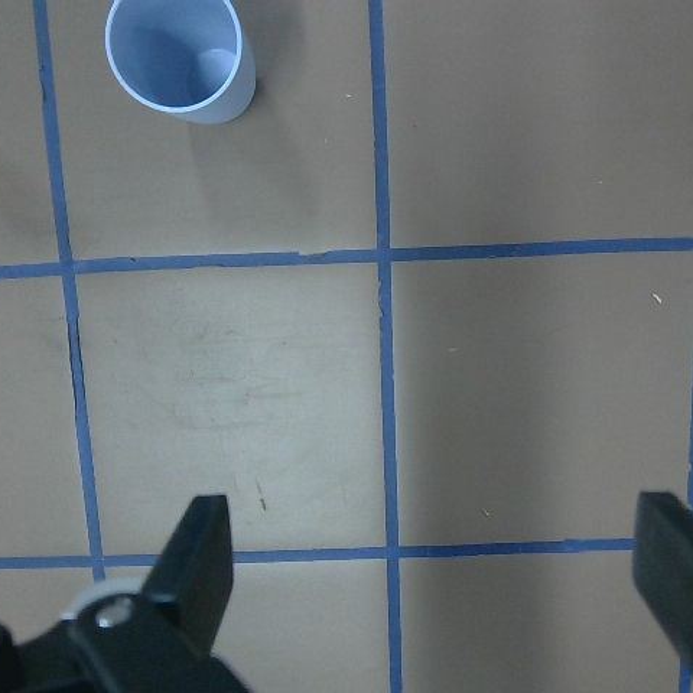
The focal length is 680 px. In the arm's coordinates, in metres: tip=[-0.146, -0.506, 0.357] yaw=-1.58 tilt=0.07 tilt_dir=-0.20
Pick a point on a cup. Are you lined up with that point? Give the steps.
Cup: pixel (179, 57)
Spot straight below the gripper: (402, 331)
Error right in the picture ≈ -0.156 m
Error up in the picture ≈ 0.200 m
Picture right, in the arm's axes = (cos(yaw), sin(yaw)) = (cos(-1.58), sin(-1.58)) = (-0.009, -1.000)
Picture up, in the arm's axes = (-sin(yaw), cos(yaw)) = (1.000, -0.009)
Move = error right × picture right + error up × picture up = -0.156 × (-0.009, -1.000) + 0.200 × (1.000, -0.009) = (0.201, 0.154) m
Target = tip + move = (-0.146, -0.506) + (0.201, 0.154) = (0.055, -0.352) m
Length of the move = √(0.201² + 0.154²) = 0.253 m
Lined up (within 0.02 m)? 0.253 ≥ 0.02, so no
